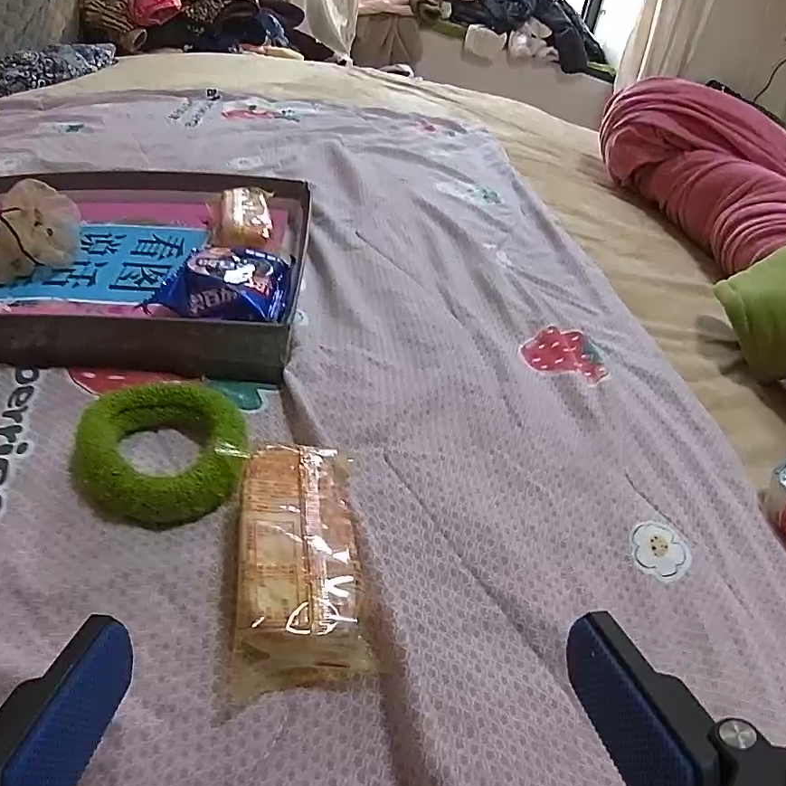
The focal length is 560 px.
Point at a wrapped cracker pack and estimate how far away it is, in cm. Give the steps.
Pixel: (300, 563)
Opposite edges: (235, 570), (358, 555)
Apparent span = √((358 - 235)² + (570 - 555)²) = 124 px
True span ≈ 4.1 cm
Depth = focal length × true span / apparent span = 560 × 4.1 / 124 = 18.5 cm
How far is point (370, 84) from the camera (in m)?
1.10
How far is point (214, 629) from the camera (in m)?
0.18
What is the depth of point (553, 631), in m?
0.20
